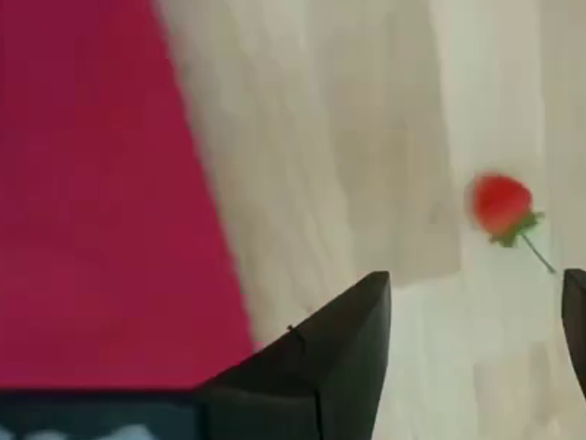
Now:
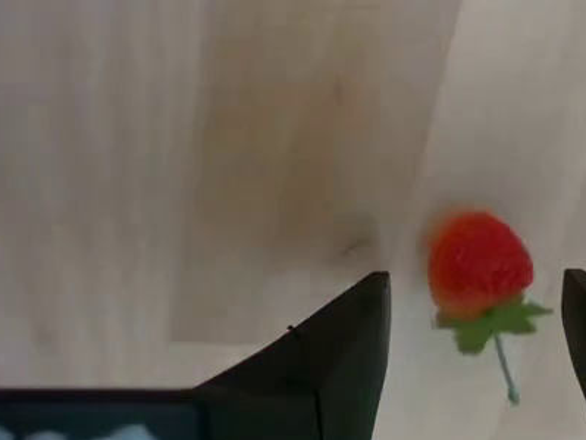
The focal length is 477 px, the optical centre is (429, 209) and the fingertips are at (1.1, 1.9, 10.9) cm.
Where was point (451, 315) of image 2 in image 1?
[496, 232]
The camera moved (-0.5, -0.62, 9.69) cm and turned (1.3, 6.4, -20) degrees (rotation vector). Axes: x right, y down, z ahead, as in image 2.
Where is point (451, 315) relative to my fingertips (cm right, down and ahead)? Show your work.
In image 1: (496, 232)
Lens distortion: small
With the camera's turn undone = (496, 232) rotated by (-1.3, -6.4, 20) degrees = (430, 255)
Shift in y = 255 - 315 = -60 px
Pixels from centre = 255 - 209 = 46 px
Depth = (focal length * move down - pixels from centre * move ahead) / shift = (477 * (-0.62) - 46 * 9.69) / (-60) = (-295.74 - 445.74) / (-60) = -741.48 / (-60) = 12.4 cm
Right of the camera = (x - centre x) * depth / focal length = (451 - 429) * 12.4 / 477 = 0.6 cm
Down from the camera = (y - centre y) * depth / focal length = (315 - 209) * 12.4 / 477 = 2.8 cm
Offset = (right, down, depth) - fingertips = (0.6, 2.8, 12.4) - (1.1, 1.9, 10.9) = (-0.5, 0.9, 1.5) cm
Is that point where the fingertips would close? maybe
